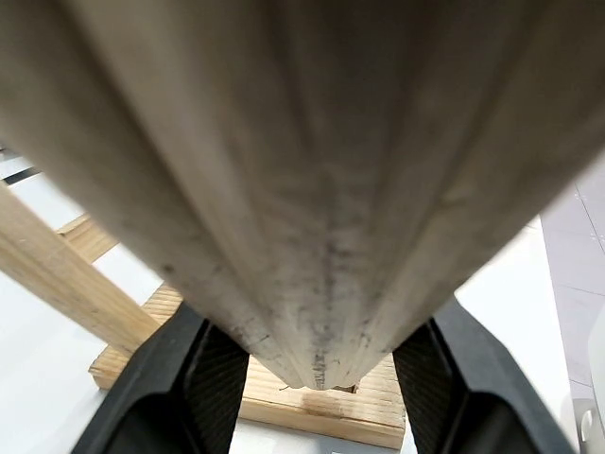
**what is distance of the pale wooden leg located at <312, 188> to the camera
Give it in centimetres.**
Seen from the camera, the pale wooden leg located at <312, 188> lies at a depth of 3.7 centimetres.

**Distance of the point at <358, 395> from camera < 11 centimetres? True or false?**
False

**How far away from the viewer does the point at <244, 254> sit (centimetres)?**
Judging by eye, the point at <244, 254> is 4.6 centimetres from the camera.

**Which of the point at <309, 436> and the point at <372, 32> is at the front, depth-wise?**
Between the point at <372, 32> and the point at <309, 436>, the nearer to the camera turns out to be the point at <372, 32>.

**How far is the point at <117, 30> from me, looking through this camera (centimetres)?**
The point at <117, 30> is at a depth of 2.7 centimetres.

